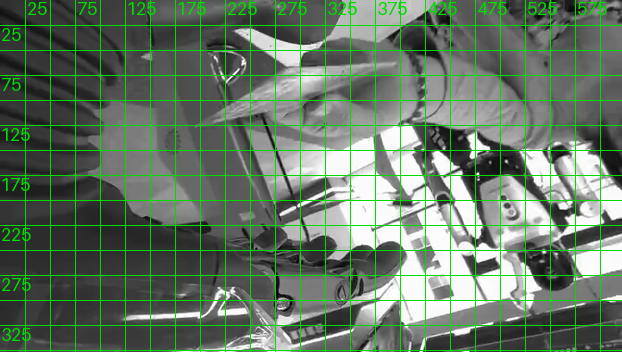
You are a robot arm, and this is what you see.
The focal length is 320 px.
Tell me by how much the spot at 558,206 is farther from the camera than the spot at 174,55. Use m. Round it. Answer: roughly 0.3 m
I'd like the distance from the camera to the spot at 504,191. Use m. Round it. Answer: roughly 1.6 m
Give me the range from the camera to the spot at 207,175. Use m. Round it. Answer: roughly 1.1 m
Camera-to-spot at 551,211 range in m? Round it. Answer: roughly 1.5 m
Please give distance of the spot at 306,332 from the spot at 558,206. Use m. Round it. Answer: roughly 4.9 m
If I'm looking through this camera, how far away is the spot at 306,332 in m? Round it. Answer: roughly 5.5 m
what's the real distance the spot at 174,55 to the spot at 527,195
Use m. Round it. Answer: roughly 1.7 m
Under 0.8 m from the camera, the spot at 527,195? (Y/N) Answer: N
